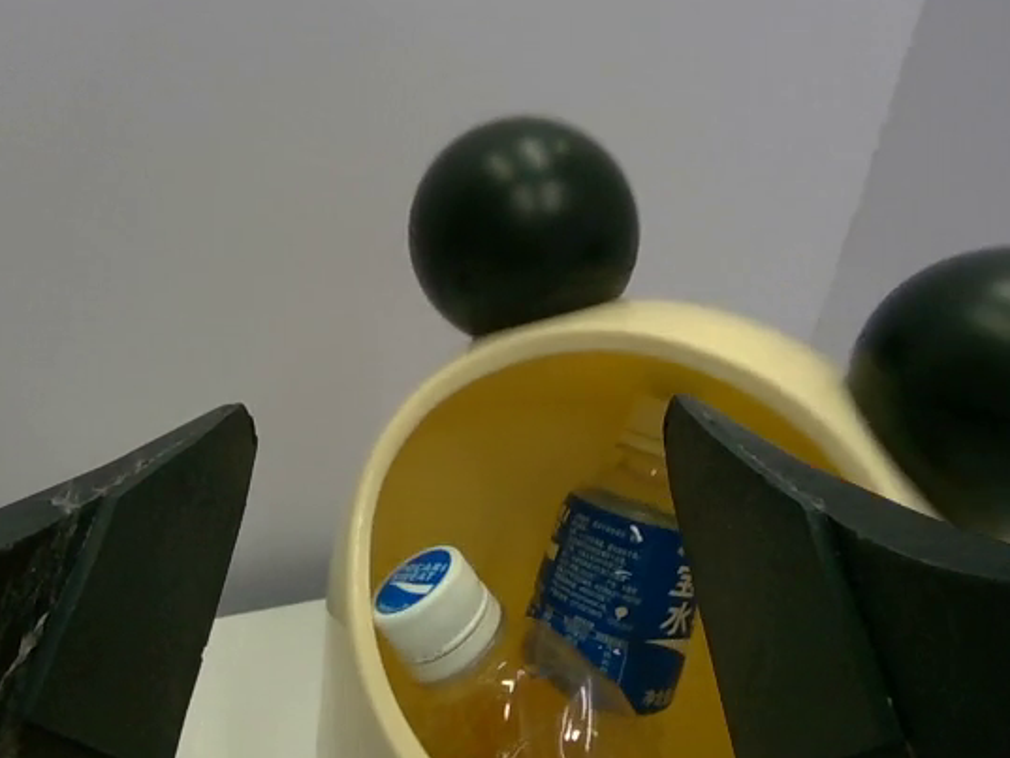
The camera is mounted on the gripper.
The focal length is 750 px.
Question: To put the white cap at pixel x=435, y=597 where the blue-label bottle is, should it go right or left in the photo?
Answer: right

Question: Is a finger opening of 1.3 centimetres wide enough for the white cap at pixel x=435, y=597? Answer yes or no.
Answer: no

